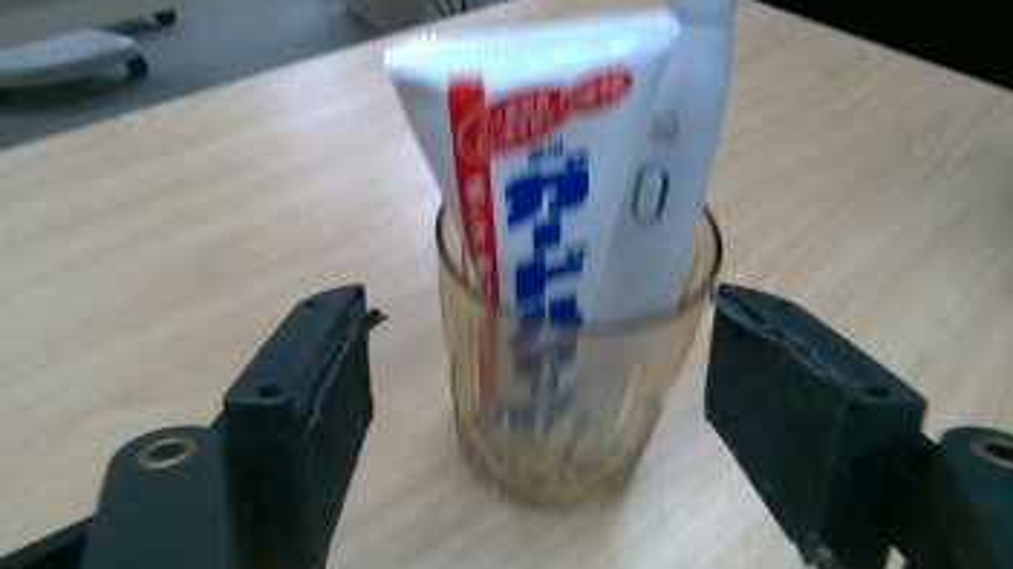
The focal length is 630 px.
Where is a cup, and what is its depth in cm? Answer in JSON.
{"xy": [561, 385], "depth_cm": 16.2}
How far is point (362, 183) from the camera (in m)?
0.357
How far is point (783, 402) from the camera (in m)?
0.081
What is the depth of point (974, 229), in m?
0.330
